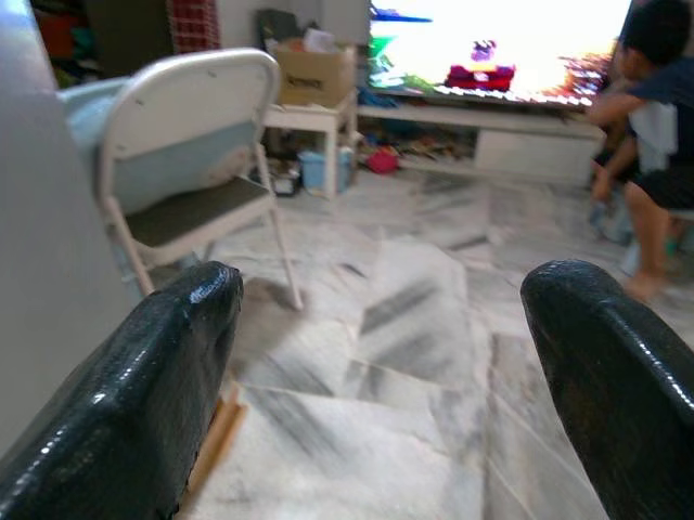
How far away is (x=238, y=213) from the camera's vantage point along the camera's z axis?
1.046 m

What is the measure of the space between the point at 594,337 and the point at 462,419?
103.9cm

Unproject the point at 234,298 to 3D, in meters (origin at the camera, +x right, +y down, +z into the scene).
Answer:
(-0.024, 0.010, 0.096)

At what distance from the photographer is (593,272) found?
0.293 feet

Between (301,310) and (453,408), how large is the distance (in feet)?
1.709

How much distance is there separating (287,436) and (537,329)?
3.188ft

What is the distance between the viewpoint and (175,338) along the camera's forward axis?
0.220ft

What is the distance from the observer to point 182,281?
8.5 cm

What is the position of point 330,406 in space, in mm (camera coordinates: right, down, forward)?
(-39, 358, 1041)

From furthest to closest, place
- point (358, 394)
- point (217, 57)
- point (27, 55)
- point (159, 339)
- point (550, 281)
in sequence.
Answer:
point (358, 394), point (217, 57), point (27, 55), point (550, 281), point (159, 339)

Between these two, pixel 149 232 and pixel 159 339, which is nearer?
pixel 159 339

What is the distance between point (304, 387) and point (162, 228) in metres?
0.500

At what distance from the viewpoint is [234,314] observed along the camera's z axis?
0.320 feet

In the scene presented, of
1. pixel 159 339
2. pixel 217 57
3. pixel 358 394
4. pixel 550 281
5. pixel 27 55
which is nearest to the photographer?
pixel 159 339

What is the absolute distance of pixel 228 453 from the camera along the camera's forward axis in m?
0.935

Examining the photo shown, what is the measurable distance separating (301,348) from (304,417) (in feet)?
0.730

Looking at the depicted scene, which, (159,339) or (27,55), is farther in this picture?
(27,55)

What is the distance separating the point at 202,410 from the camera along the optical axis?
0.079 meters

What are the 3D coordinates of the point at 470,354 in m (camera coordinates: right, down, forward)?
(0.332, 0.271, 1.192)

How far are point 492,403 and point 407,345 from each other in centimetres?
26.6

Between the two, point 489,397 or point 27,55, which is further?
point 489,397

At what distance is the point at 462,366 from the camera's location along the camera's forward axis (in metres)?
1.157

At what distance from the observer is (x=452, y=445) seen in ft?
3.160
